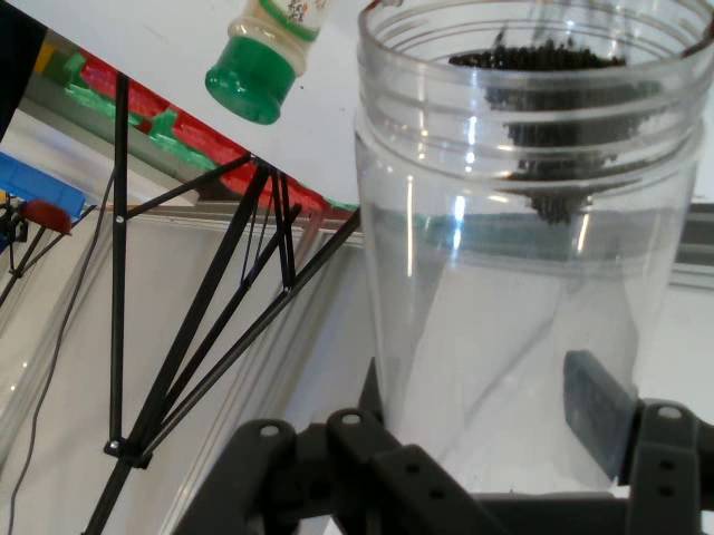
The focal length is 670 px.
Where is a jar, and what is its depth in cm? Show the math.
Location: (271, 38)
Opposite edges: (229, 31), (305, 67)
Size in pixels = √((305 − 229)² + (67 − 31)²) = 84 px
Real size ≈ 3.6 cm
Distance = focal length × real size ÷ size in pixels = 670 × 3.6 ÷ 84 = 28.7 cm
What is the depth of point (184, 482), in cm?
116.2
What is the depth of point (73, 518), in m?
1.746
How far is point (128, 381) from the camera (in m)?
1.715
